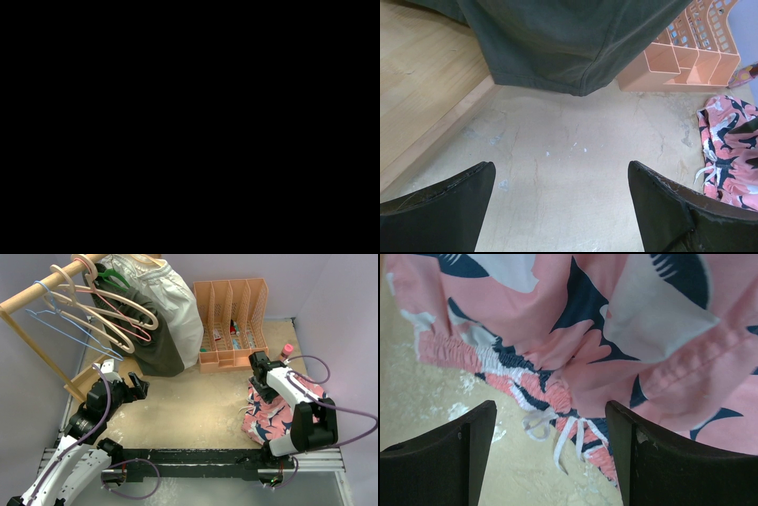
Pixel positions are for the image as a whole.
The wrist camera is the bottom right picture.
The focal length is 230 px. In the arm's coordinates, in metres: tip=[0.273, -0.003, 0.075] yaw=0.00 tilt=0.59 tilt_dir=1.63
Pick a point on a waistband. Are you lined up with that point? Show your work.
Waistband: pixel (536, 386)
Where the gripper would land: (553, 386)
Error right in the picture ≈ -0.014 m
Error up in the picture ≈ -0.001 m
Picture right, in the arm's axes = (cos(yaw), sin(yaw)) = (cos(0.00), sin(0.00)) = (1.000, 0.000)
Picture up, in the arm's axes = (-sin(yaw), cos(yaw)) = (0.000, 1.000)
Move = error right × picture right + error up × picture up = -0.014 × (1.000, 0.000) + (-0.001) × (0.000, 1.000) = (-0.014, -0.001) m
Target = tip + move = (0.273, -0.003) + (-0.014, -0.001) = (0.259, -0.004) m
Length of the move = √((-0.014)² + (-0.001)²) = 0.014 m
Lined up (within 0.02 m)? 0.014 < 0.02, so yes
